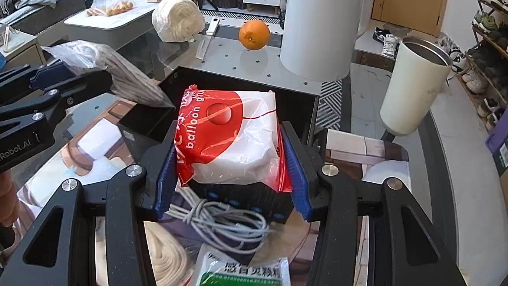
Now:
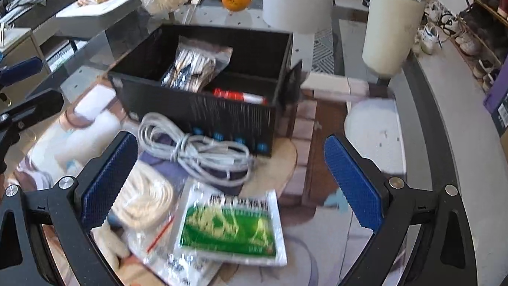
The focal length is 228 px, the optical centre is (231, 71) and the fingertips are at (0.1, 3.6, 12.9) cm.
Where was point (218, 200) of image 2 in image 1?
[234, 269]
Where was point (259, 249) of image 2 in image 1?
out of view
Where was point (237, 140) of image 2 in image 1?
[254, 209]
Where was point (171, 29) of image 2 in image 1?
[187, 73]
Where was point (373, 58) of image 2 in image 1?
[392, 118]
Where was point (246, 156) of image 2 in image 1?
[262, 227]
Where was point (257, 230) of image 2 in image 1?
out of view
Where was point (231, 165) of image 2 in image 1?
[246, 237]
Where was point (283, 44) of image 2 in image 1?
[309, 108]
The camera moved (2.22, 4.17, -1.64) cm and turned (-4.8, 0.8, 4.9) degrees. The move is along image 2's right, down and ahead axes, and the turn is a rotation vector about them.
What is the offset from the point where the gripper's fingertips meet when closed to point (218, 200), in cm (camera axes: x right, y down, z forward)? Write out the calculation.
Same point in image 1: (234, 269)
Lens distortion: too large to triangulate
Estimated depth ≈ 15.5 cm
Right of the camera ≈ -1.0 cm
Down from the camera ≈ 9.9 cm
Offset = (right, down, depth) − fingertips = (-1.0, 9.9, 15.5) − (0.1, 3.6, 12.9) = (-1.1, 6.3, 2.6) cm
Between the fingers? no
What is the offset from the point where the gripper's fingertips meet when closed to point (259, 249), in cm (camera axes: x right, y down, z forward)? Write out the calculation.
Same point in image 1: out of view, so can't triangulate
Estimated depth ≈ 12.2 cm
Right of the camera ≈ 1.9 cm
Down from the camera ≈ 12.3 cm
Offset = (right, down, depth) − fingertips = (1.9, 12.3, 12.2) − (0.1, 3.6, 12.9) = (1.8, 8.7, -0.7) cm
Between the fingers? no
